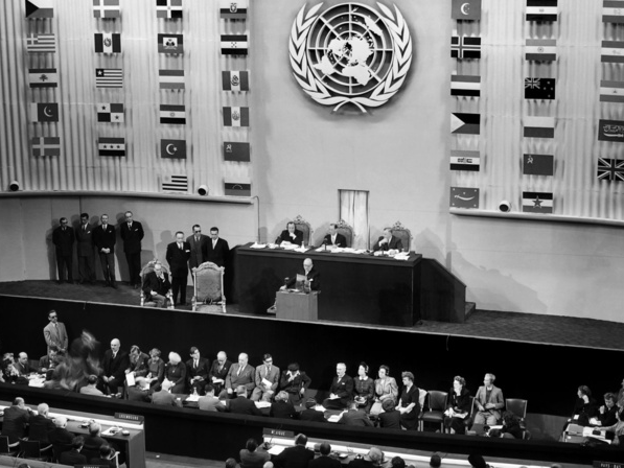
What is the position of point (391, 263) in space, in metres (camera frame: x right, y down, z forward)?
(1.39, 0.52, 20.03)

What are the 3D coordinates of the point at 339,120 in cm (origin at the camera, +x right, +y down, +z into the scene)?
(52, -219, 2203)

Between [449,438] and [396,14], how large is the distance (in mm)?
9337

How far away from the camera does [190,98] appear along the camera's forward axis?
74.9 feet

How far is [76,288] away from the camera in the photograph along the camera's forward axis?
76.4ft

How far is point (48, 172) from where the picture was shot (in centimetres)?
2373

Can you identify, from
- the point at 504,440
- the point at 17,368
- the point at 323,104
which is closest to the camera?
the point at 504,440

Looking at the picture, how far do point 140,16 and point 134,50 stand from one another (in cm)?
70

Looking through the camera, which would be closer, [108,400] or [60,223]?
[108,400]

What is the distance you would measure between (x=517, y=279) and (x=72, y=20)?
404 inches

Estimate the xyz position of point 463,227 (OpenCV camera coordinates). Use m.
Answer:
(2.86, -0.13, 21.51)

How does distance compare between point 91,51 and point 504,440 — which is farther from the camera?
point 91,51

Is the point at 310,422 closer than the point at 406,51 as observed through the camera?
Yes

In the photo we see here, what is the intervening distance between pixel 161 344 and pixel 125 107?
618cm

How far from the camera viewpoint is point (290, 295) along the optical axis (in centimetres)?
1990

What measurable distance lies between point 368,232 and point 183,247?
3580 mm

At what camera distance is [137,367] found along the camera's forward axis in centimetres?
1815

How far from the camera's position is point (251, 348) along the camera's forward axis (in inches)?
728

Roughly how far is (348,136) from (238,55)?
269 centimetres

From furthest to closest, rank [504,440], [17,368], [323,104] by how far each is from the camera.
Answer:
1. [323,104]
2. [17,368]
3. [504,440]

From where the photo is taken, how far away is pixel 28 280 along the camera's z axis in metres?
24.1

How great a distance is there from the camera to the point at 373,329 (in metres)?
17.6

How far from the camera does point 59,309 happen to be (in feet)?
65.7
